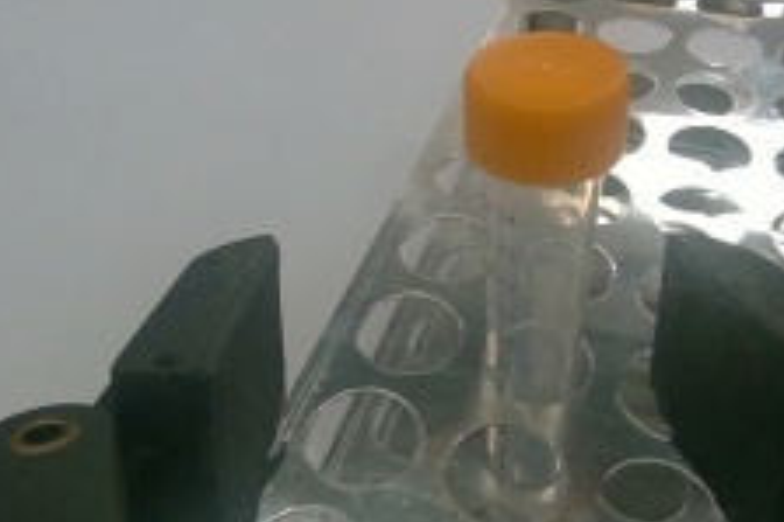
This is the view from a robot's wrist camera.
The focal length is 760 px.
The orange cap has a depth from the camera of 9.4 cm.
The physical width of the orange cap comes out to 1.9 cm.
